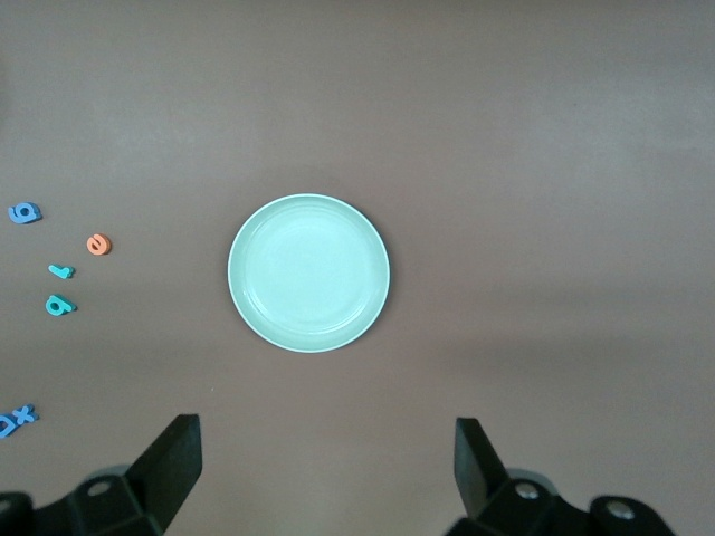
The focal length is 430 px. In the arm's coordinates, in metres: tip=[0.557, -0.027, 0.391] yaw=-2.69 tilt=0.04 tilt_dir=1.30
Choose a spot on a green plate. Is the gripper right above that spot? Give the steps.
Green plate: at (308, 265)
Going straight down, the gripper lands at: (357, 271)
Gap right in the picture ≈ -0.061 m
Gap up in the picture ≈ 0.010 m
Picture right, in the arm's axes = (cos(yaw), sin(yaw)) = (cos(-2.69), sin(-2.69)) = (-0.900, -0.436)
Picture up, in the arm's axes = (-sin(yaw), cos(yaw)) = (0.436, -0.900)
Move = gap right * picture right + gap up * picture up = -0.061 * (-0.900, -0.436) + 0.010 * (0.436, -0.900) = (0.059, 0.018) m
Goal = tip + move = (0.557, -0.027) + (0.059, 0.018) = (0.616, -0.009) m
Length of the move = sqrt(0.059^2 + 0.018^2) = 0.062 m
Lined up (within 0.02 m)? 0.062 >= 0.02, so no
